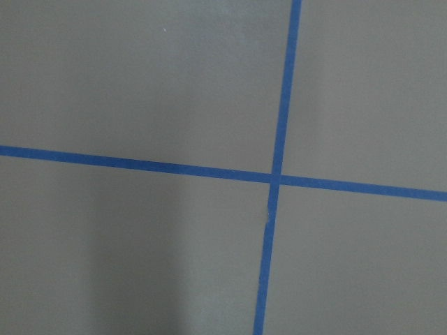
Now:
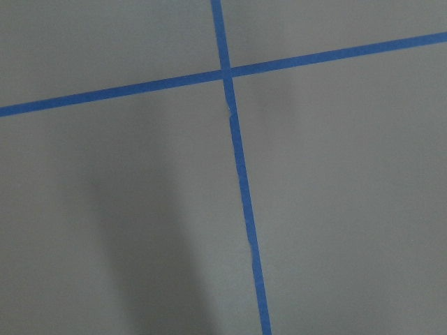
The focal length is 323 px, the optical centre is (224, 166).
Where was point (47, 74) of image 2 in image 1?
[95, 129]
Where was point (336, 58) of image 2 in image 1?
[385, 193]
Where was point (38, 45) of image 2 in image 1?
[95, 98]
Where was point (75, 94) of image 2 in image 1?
[117, 157]
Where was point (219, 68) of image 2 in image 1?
[270, 171]
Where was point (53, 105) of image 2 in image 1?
[92, 162]
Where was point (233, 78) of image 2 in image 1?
[281, 185]
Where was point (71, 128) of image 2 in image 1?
[103, 191]
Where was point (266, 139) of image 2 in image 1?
[296, 254]
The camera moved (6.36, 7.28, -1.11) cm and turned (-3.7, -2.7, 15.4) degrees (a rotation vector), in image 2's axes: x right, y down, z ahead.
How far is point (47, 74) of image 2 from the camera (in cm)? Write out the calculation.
Same point in image 1: (95, 129)
Lens distortion: small
Corrected for the turn = (95, 129) rotated by (3.7, 2.7, -15.4) degrees = (104, 142)
Parallax in y = 142 - 74 = 68 px
Pixels from centre = 142 - 166 = -24 px
Depth = (focal length * move down - pixels from centre * move ahead) / parallax = (323 * 7.28 - (-24) * (-1.11)) / 68 = (2351.44 - 26.64) / 68 = 2324.8 / 68 = 34.2 cm
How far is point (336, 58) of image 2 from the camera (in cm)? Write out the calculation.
Same point in image 1: (385, 193)
Lens distortion: small
Corrected for the turn = (385, 193) rotated by (3.7, 2.7, -15.4) degrees = (403, 126)
Parallax in y = 126 - 58 = 68 px
Pixels from centre = 126 - 166 = -40 px
Depth = (focal length * move down - pixels from centre * move ahead) / parallax = (323 * 7.28 - (-40) * (-1.11)) / 68 = (2351.44 - 44.4) / 68 = 2307.04 / 68 = 33.9 cm
